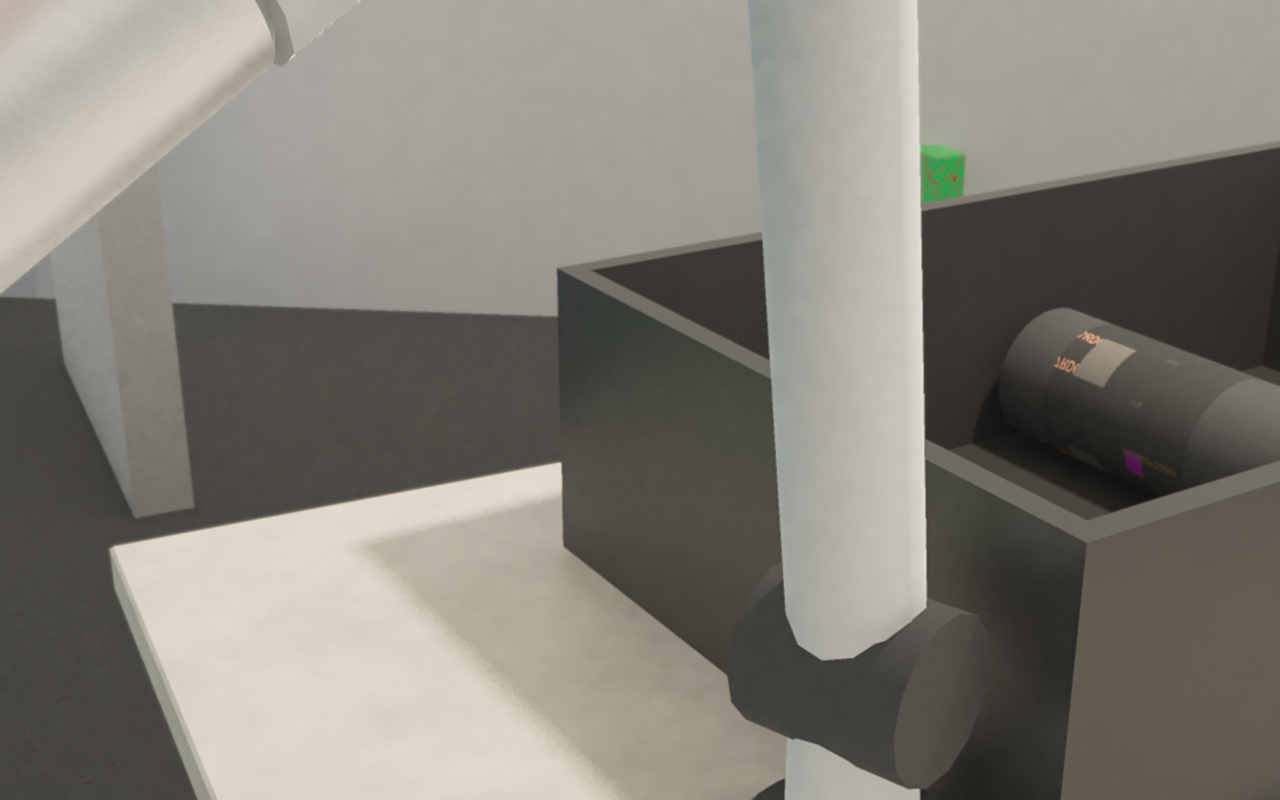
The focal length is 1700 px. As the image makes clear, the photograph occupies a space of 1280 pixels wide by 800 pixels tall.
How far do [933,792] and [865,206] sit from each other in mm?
299

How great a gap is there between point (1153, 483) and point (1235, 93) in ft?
8.007

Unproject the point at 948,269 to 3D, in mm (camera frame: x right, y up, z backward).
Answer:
(194, 82, -1067)

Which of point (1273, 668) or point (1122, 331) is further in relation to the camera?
point (1122, 331)

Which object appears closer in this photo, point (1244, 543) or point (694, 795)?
point (1244, 543)

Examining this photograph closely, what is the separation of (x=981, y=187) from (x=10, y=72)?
320.0 centimetres

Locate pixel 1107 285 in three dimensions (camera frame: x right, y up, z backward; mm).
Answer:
(316, 77, -1149)

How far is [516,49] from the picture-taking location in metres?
3.358

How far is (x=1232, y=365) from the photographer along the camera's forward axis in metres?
1.246

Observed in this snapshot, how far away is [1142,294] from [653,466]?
45.8 centimetres

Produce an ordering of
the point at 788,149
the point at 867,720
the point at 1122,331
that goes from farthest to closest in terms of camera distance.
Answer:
the point at 1122,331 > the point at 867,720 > the point at 788,149

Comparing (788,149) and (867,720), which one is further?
(867,720)

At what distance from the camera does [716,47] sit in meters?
3.309

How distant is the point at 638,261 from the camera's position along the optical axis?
0.943 m

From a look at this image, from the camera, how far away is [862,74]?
0.520m

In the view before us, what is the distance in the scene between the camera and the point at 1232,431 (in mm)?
959

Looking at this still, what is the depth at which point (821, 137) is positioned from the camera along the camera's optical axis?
530 millimetres

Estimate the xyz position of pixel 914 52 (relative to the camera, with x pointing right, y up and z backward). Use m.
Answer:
(0.086, 0.109, -0.531)

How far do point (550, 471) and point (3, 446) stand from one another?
2.089 metres

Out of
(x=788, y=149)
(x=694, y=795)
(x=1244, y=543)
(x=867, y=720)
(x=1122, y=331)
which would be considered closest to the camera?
(x=788, y=149)

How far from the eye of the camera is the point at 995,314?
1.102 metres

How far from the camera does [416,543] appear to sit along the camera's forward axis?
3.276ft

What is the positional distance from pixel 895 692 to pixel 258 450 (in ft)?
7.879
